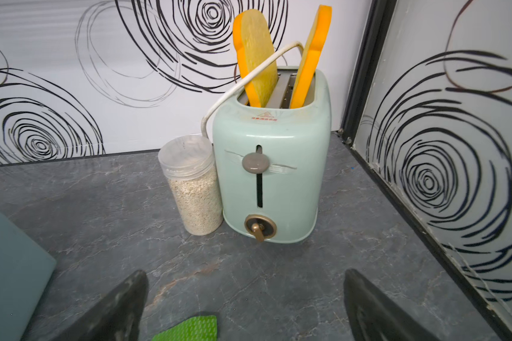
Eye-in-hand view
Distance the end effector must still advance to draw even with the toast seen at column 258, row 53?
22.1 cm

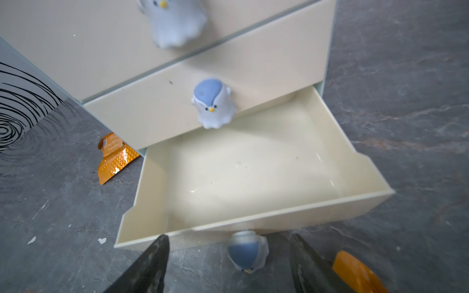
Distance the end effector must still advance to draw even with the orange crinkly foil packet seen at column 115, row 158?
13.1 cm

